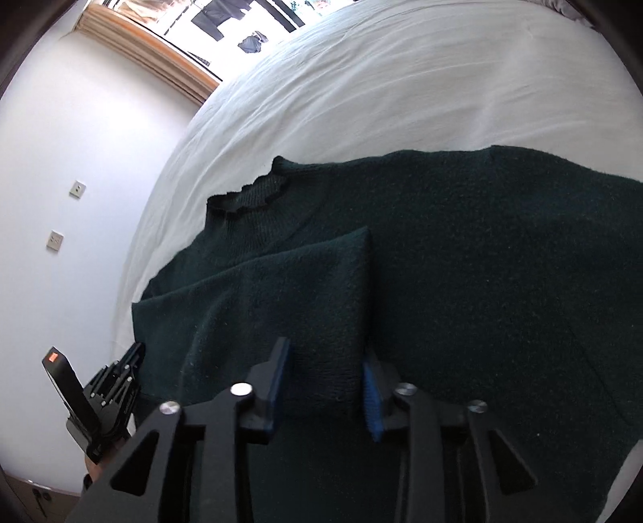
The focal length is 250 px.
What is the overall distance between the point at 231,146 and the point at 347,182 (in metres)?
0.287

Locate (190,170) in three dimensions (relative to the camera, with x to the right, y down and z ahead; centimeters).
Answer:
(-28.2, -22.2, 42.4)

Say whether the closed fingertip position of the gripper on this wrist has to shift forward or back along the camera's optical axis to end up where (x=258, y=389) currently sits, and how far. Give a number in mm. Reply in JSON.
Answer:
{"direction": "back", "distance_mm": 49}

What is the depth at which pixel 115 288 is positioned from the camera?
0.886 metres

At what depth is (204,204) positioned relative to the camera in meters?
0.304

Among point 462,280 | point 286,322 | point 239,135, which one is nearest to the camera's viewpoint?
point 462,280

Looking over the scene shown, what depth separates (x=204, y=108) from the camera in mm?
726

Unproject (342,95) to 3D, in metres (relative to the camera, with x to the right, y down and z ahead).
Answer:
(0.019, -0.209, 0.229)

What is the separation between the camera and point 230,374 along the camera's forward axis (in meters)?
0.150

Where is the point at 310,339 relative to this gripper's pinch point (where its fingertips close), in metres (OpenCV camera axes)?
(-0.009, -0.004, -0.005)

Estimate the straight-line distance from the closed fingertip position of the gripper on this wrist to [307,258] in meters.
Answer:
0.049

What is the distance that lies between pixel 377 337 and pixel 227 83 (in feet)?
3.743

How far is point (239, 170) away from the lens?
0.281 m

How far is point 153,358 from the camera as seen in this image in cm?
22.2

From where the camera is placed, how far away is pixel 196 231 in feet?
0.941

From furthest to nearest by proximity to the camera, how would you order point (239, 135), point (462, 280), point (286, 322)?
1. point (239, 135)
2. point (286, 322)
3. point (462, 280)

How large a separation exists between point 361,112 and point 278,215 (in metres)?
0.133

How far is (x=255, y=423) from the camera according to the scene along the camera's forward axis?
65mm

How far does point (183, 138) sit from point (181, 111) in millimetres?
1207

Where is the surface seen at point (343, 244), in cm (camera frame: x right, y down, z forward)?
(1.0, -1.8, 13.4)

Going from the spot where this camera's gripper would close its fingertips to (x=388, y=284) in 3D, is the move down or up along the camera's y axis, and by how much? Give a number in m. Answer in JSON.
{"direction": "up", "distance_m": 0.033}

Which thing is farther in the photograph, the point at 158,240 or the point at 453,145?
the point at 158,240

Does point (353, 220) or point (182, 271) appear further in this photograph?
point (182, 271)

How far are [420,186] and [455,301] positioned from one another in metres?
0.068

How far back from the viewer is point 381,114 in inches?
7.25

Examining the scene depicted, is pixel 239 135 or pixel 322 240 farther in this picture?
pixel 239 135

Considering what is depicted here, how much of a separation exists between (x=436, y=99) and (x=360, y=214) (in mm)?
141
